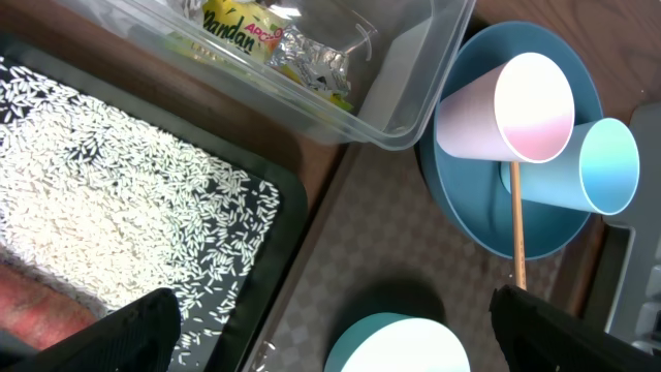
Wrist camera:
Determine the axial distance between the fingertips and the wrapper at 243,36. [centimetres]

Roughly 18.5 centimetres.

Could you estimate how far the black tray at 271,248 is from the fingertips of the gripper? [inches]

6.4 inches, roughly.

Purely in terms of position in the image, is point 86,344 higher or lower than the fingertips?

Point 86,344 is lower in the image.

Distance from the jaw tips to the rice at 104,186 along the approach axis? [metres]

Approx. 0.121 metres.

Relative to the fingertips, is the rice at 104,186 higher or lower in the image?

The rice at 104,186 is higher in the image.

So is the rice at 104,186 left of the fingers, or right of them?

It's left for the rice at 104,186.

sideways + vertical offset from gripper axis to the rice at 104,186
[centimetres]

In the gripper's own frame, pointing the fingers straight at the rice at 104,186 calls for a shift of 14.6 centimetres to the left and 2.2 centimetres down.

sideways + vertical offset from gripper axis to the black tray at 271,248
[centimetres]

Go 4.6 centimetres to the left and 8.0 centimetres down.

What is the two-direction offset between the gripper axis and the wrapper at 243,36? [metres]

The sideways and vertical offset from the gripper's axis to the wrapper at 243,36 is 0.063 metres to the left and 0.064 metres up.

